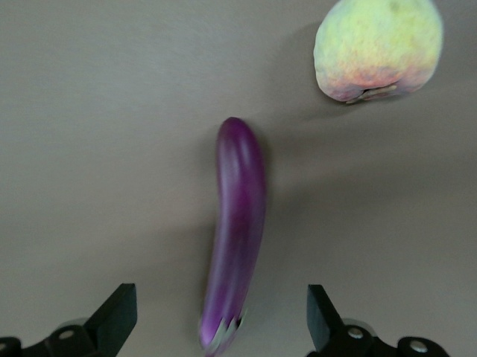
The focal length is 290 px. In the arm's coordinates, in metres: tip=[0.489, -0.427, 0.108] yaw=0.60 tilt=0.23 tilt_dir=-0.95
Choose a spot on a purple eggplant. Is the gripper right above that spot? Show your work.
Purple eggplant: at (237, 230)
Spot straight below the gripper: (227, 227)
Gap right in the image ~ 0.008 m
Gap up in the image ~ -0.003 m
Image right, in the arm's axes = (cos(yaw), sin(yaw)) = (cos(0.60), sin(0.60)) = (0.825, 0.565)
Image up, in the arm's axes = (-sin(yaw), cos(yaw)) = (-0.565, 0.825)
Move = gap right * image right + gap up * image up = 0.008 * (0.825, 0.565) + (-0.003) * (-0.565, 0.825) = (0.008, 0.002) m
Target = tip + move = (0.489, -0.427) + (0.008, 0.002) = (0.497, -0.425) m
Distance to move = sqrt(0.008**2 + 0.002**2) = 0.008 m
Lined up (within 0.02 m)? 0.008 < 0.02, so yes
